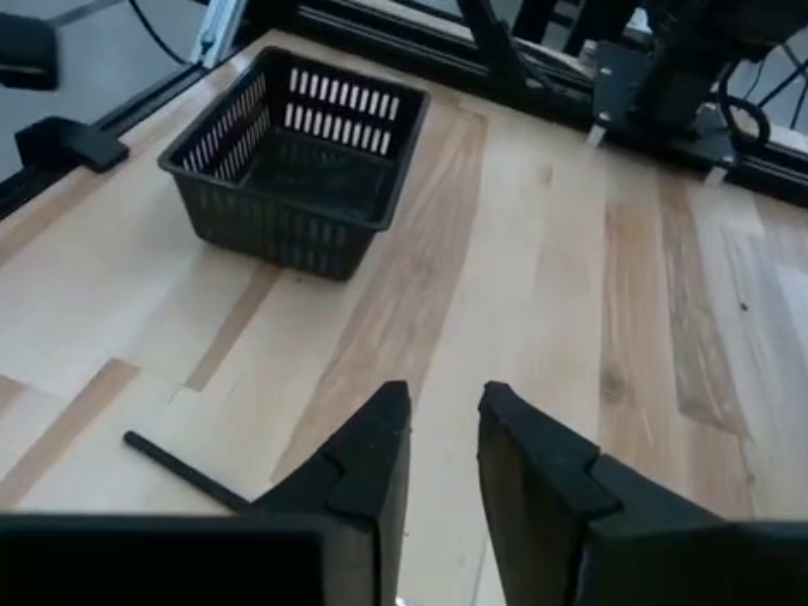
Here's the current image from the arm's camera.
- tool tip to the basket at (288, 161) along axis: 11.2 inches
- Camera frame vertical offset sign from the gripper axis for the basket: up
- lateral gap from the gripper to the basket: 3.1 inches left
